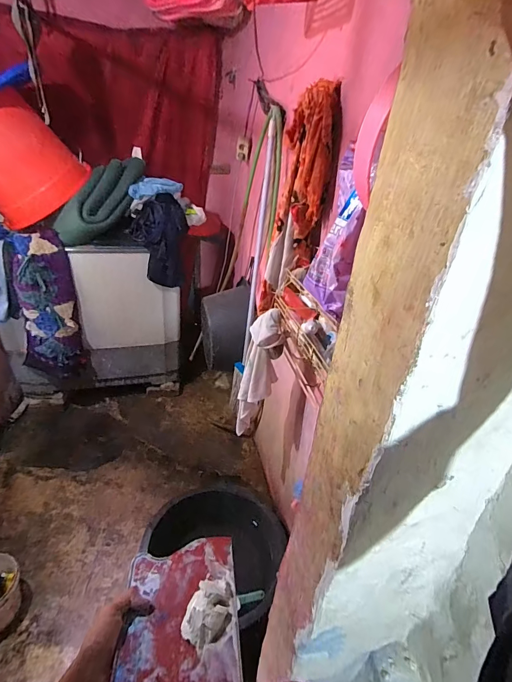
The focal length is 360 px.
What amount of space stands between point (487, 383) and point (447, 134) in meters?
0.225

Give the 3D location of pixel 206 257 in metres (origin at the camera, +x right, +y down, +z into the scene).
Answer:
(-0.337, -0.574, 2.462)

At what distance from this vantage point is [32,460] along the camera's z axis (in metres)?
1.867

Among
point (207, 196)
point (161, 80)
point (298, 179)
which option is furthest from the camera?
point (207, 196)

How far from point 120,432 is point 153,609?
68.96 inches

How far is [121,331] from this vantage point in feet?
6.660

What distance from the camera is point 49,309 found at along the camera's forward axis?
1677 mm

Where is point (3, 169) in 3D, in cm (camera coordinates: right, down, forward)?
(-107.3, -72.9, 152.0)

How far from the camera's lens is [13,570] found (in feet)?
4.370

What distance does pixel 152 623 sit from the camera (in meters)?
0.448

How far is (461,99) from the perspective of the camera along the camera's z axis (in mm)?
236

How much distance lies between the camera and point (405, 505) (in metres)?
0.445

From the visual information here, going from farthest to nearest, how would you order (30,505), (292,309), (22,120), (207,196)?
1. (207,196)
2. (30,505)
3. (22,120)
4. (292,309)

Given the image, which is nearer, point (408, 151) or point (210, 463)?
point (408, 151)

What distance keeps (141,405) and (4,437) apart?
72.0 cm

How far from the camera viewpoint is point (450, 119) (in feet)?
0.809

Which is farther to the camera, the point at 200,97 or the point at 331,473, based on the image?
the point at 200,97

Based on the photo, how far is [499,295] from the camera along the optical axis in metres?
0.282

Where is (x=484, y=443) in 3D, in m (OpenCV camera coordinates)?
(0.271, 0.122, 0.425)

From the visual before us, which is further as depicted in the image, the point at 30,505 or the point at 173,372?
the point at 173,372

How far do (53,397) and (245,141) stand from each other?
173.0 cm

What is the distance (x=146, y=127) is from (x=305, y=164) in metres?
1.477

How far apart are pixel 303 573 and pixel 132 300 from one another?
1.661 m
